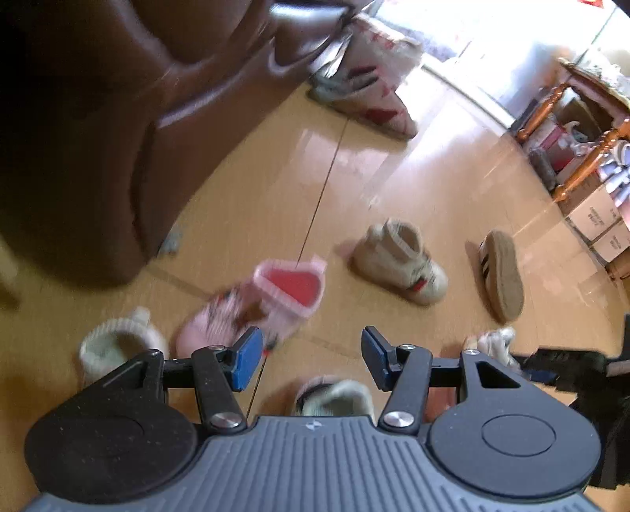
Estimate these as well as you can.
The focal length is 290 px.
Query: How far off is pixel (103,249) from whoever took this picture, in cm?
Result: Approximately 18.2 cm.
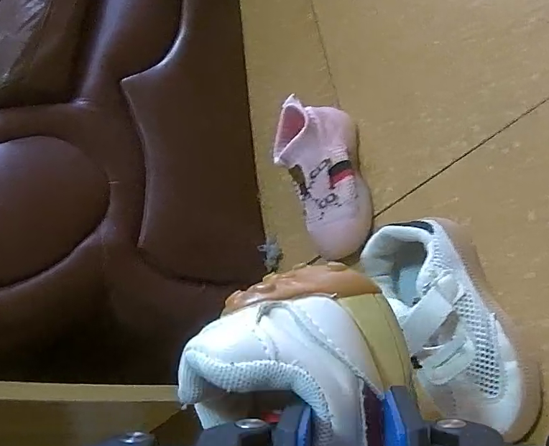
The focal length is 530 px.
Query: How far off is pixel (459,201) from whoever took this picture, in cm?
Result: Approximately 35.9 cm.
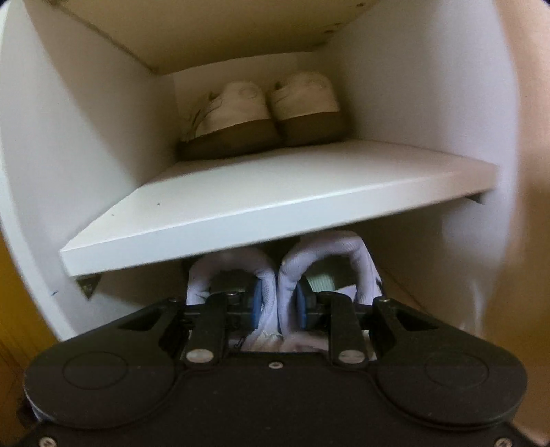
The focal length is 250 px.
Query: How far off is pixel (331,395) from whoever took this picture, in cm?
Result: Approximately 4.2 cm.
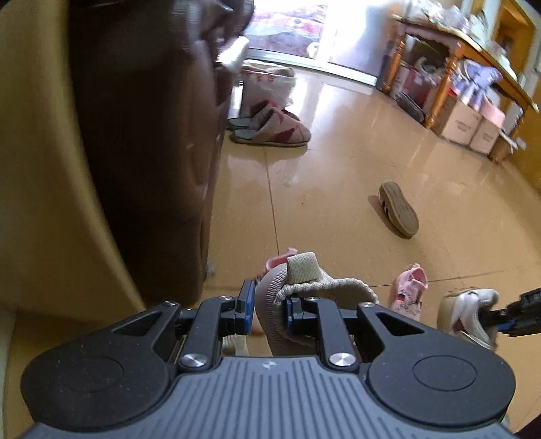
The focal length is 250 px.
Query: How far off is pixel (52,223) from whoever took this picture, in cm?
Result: Approximately 12.3 cm.
